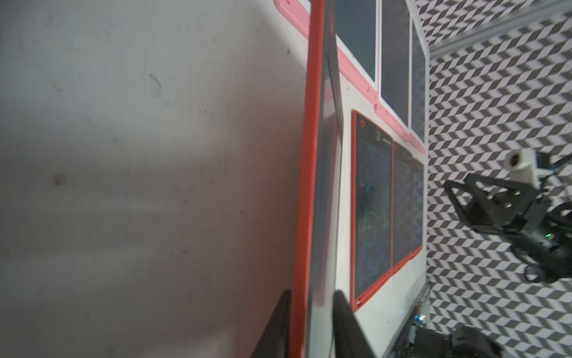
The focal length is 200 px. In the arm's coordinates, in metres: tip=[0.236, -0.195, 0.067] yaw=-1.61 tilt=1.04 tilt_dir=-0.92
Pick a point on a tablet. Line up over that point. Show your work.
Tablet: pixel (315, 186)
Where the gripper would land: (230, 275)
Error right in the image: about -0.017 m (measured in the arm's xy plane; from this camera angle, the point appears right of the landing spot)
Error up in the image: about 0.046 m
Image right, in the arm's axes = (cos(yaw), sin(yaw)) = (cos(-1.61), sin(-1.61)) = (-0.039, -0.999)
Image up, in the arm's axes = (-sin(yaw), cos(yaw)) = (0.999, -0.039)
Move = error right * image right + error up * image up = -0.017 * (-0.039, -0.999) + 0.046 * (0.999, -0.039) = (0.047, 0.015) m
Target = tip + move = (0.236, -0.195) + (0.047, 0.015) = (0.283, -0.180) m
Length of the move = sqrt(0.047^2 + 0.015^2) = 0.049 m
Lined up before the move (within 0.02 m)? 0.049 >= 0.02, so no
